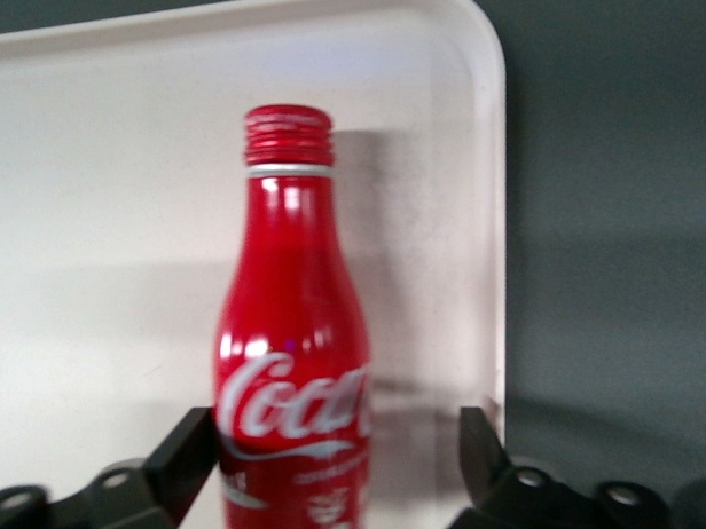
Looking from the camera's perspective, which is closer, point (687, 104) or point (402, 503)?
point (687, 104)

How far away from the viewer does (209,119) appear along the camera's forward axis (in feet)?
0.628

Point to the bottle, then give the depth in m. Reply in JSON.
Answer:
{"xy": [290, 370], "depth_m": 0.131}

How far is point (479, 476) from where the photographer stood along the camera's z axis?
4.31 inches

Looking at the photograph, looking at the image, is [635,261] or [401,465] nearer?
[635,261]

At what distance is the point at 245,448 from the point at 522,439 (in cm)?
10.8

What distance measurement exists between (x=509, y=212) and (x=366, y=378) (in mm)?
83

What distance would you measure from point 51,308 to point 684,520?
0.285 m

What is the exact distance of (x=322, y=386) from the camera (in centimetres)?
13.3

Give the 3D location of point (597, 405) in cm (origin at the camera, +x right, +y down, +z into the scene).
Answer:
(9.4, 5.4, 16.6)

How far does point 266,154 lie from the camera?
14.1 cm

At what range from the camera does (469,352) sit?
174 millimetres

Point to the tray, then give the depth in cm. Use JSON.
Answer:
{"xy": [102, 163], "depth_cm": 20.5}

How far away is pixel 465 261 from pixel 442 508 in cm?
10.3

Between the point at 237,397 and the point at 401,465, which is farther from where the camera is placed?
the point at 401,465

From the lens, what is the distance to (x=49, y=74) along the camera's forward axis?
0.684ft

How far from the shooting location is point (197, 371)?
7.89 inches

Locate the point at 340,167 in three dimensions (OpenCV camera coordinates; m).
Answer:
(-0.005, -0.039, 0.180)

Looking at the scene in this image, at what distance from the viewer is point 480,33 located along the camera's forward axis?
6.45 inches
